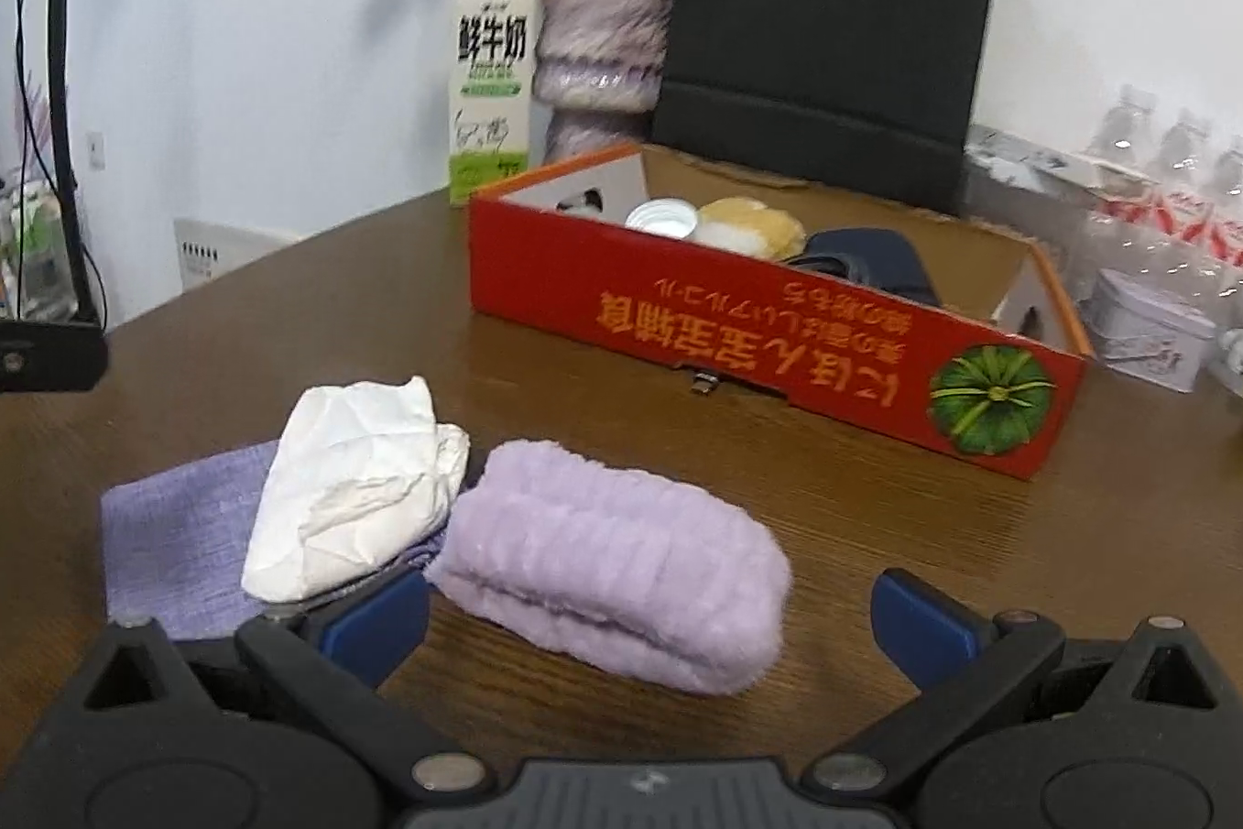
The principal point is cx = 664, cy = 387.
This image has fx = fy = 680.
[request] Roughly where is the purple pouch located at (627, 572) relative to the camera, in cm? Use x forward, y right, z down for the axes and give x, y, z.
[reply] (16.4, -0.6, 3.9)
